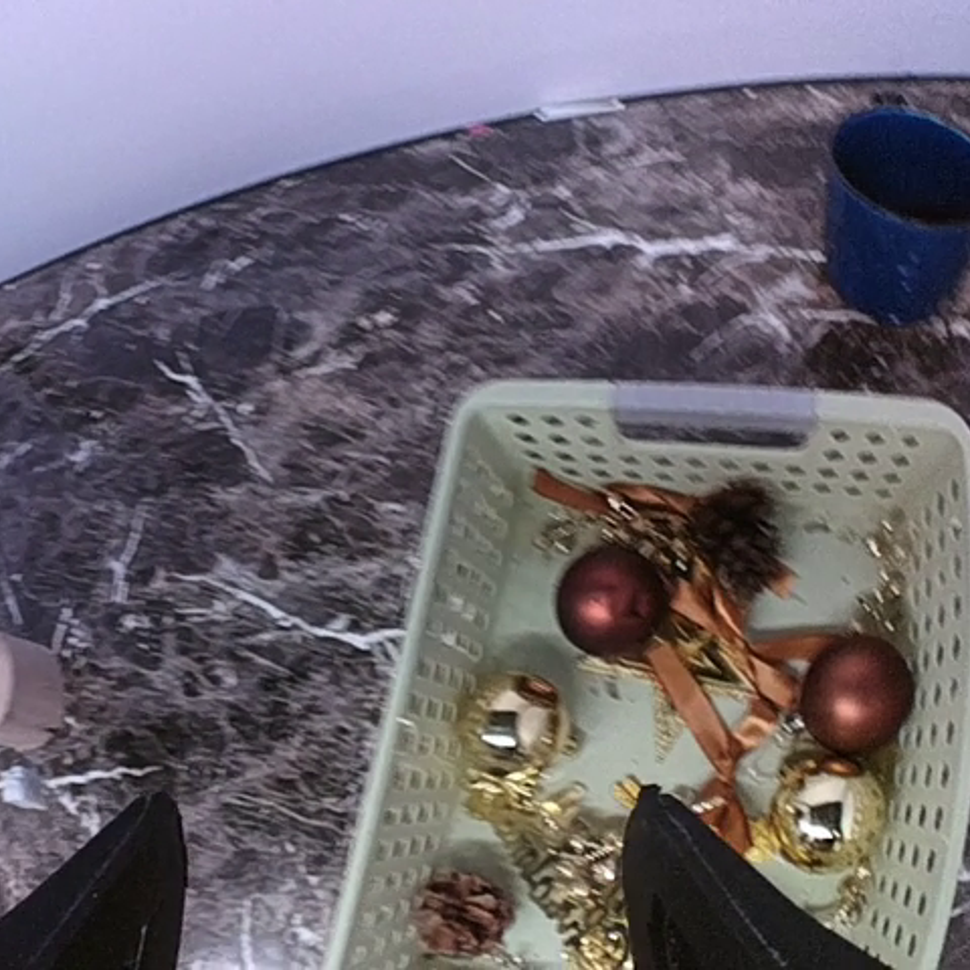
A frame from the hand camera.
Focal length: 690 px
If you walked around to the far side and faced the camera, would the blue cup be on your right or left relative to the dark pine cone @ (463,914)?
left

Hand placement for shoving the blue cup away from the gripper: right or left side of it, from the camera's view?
left

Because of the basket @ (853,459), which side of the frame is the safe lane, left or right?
left

